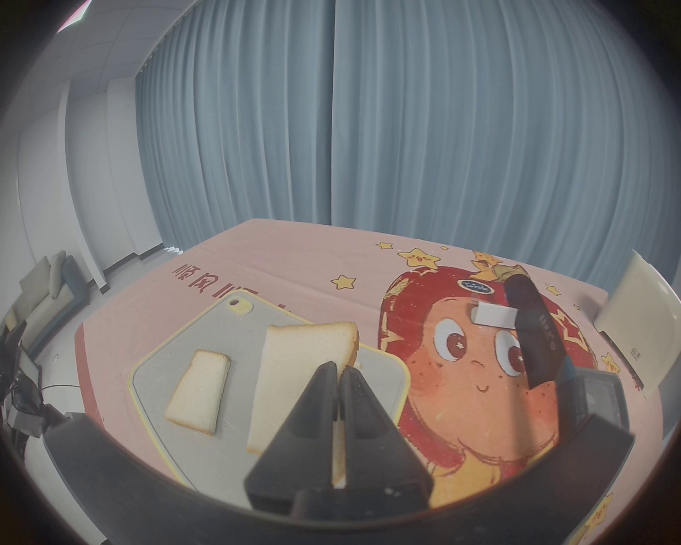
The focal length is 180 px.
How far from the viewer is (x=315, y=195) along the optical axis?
3.139 ft

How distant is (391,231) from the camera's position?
97.6 cm

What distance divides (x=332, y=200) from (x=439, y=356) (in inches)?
35.11

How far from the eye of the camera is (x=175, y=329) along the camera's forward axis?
18.8cm

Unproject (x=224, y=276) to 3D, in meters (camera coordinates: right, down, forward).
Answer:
(-0.203, 0.007, 0.291)

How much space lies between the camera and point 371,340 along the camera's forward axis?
0.19 metres

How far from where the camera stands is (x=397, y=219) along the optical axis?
0.93m

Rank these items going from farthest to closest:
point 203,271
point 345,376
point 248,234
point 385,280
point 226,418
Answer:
1. point 248,234
2. point 203,271
3. point 385,280
4. point 226,418
5. point 345,376

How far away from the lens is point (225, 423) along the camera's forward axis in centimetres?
10.9

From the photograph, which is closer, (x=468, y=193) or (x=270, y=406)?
(x=270, y=406)

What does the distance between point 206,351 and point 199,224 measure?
6.743ft

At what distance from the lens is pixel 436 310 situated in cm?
22.7

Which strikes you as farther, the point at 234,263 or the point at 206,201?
the point at 206,201

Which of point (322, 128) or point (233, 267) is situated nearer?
point (233, 267)

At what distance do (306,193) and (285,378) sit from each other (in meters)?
1.05

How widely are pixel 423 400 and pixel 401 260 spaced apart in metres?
0.25

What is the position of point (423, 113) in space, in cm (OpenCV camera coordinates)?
(35.3, -68.1, 59.6)

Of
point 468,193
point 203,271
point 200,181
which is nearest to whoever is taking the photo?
point 203,271

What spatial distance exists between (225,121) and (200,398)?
5.094 ft

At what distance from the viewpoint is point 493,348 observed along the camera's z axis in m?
0.17

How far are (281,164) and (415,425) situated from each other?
1.22 meters

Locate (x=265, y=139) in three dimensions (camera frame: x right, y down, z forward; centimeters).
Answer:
(-45.2, -79.9, 91.2)

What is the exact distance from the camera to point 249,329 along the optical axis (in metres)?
0.20
